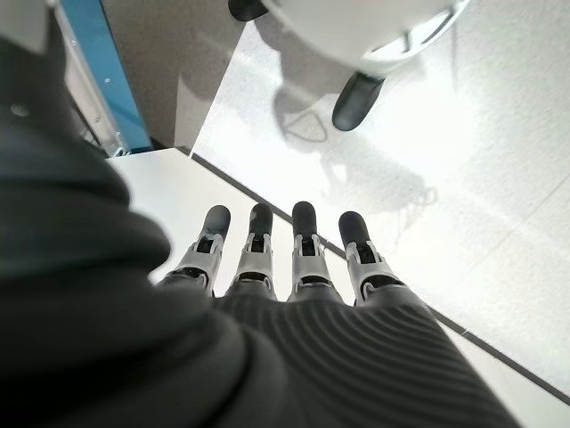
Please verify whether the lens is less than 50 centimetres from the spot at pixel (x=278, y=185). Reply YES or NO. NO.
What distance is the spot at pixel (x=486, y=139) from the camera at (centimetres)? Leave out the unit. 50.2
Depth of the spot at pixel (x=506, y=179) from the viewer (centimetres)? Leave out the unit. 51.4
